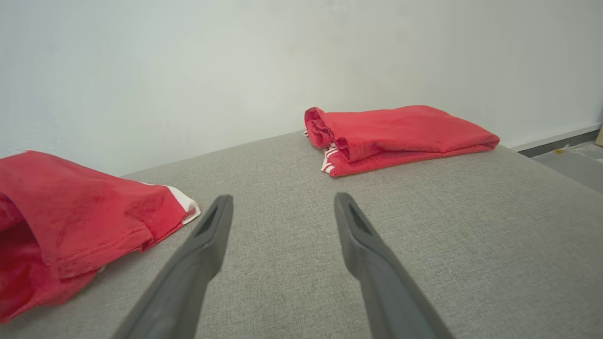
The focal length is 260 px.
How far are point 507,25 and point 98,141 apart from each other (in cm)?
99.8

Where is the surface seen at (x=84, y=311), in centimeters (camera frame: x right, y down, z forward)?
(-18.0, 11.7, 18.8)

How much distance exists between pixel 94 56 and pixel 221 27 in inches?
10.47

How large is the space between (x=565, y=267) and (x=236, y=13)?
0.612 m

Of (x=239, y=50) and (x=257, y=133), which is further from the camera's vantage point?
(x=257, y=133)

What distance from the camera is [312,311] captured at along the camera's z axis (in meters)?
0.168

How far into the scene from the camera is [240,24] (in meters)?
0.540

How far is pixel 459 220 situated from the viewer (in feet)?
0.717

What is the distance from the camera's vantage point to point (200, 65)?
554 mm

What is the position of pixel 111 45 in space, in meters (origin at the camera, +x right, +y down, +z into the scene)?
(-0.382, -0.250, 0.509)

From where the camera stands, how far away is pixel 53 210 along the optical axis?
7.40 inches

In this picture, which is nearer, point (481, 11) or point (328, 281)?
point (328, 281)

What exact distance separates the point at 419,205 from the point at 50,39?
2.347 ft

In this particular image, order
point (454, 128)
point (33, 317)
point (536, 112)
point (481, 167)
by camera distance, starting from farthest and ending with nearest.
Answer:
point (536, 112) > point (454, 128) > point (481, 167) > point (33, 317)

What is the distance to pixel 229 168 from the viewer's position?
0.369 metres

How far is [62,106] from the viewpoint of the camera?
531 millimetres

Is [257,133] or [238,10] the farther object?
[257,133]

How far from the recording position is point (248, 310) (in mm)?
175

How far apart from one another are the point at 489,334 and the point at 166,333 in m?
0.174

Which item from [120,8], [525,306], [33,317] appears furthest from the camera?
[120,8]

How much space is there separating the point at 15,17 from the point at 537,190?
858mm

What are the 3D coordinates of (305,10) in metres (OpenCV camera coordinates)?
(0.008, -0.326, 0.552)

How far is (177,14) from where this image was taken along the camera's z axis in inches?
20.19
